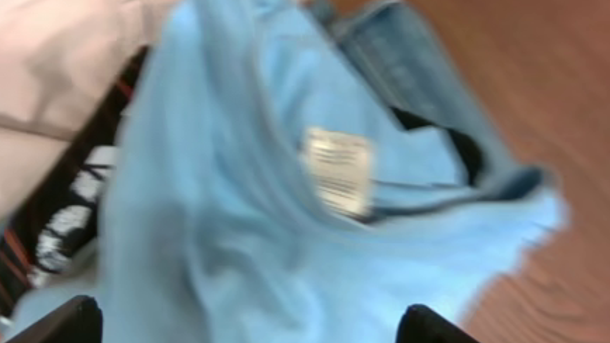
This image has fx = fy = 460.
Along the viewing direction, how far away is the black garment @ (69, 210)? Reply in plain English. Looking through the camera, the black garment @ (69, 210) is about 0.218 metres away.
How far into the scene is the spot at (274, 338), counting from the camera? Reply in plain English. In this image, the depth of the spot at (274, 338) is roughly 0.175 metres.
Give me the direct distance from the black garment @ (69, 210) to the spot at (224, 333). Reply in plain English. distance from the black garment @ (69, 210) to the spot at (224, 333) is roughly 0.110 metres
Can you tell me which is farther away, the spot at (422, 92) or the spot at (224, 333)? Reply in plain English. In this photo, of the spot at (422, 92) and the spot at (224, 333), the more distant one is the spot at (422, 92).
